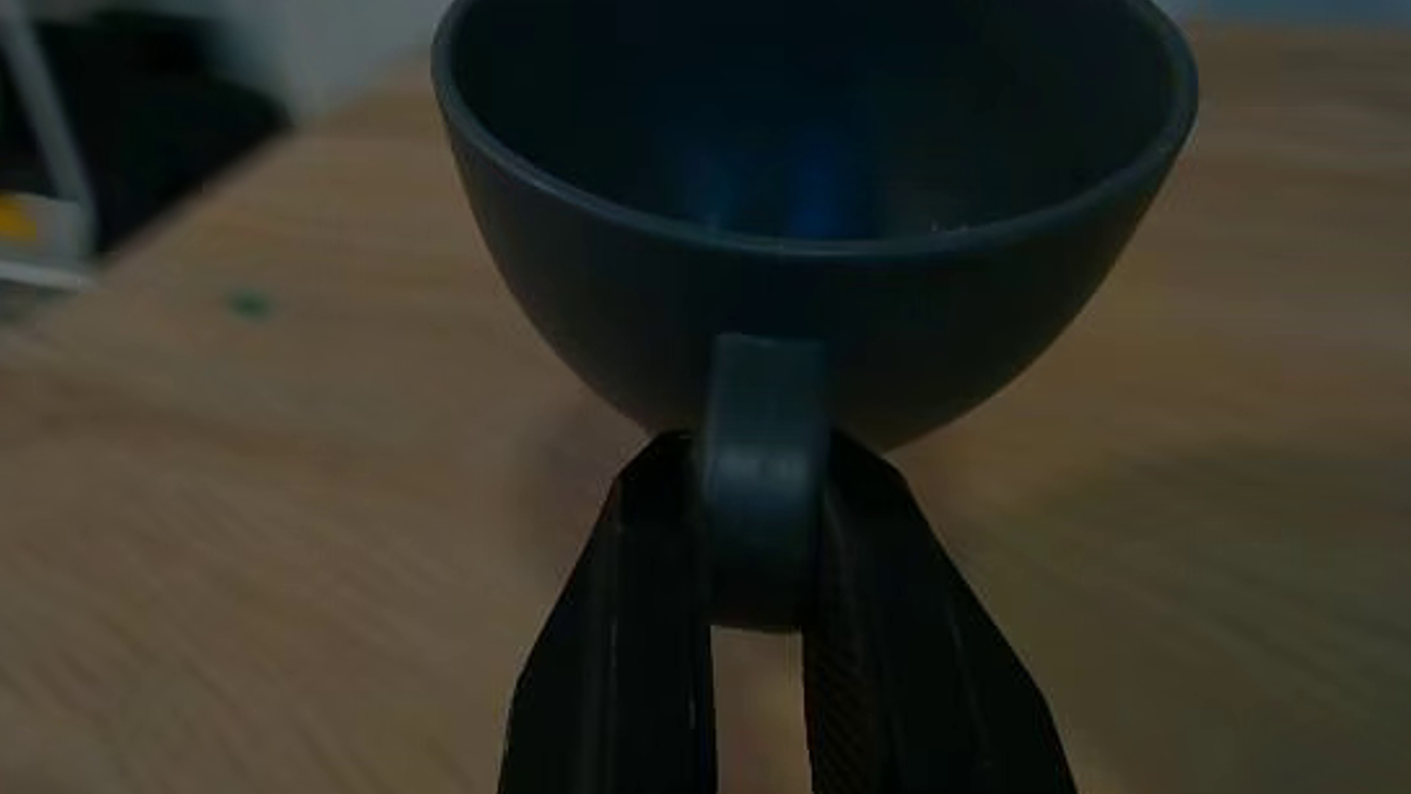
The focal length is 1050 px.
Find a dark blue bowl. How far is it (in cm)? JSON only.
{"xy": [880, 133], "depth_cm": 17.6}
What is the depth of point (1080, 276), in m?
0.112
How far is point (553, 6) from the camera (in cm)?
15.2
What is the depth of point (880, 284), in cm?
9.8
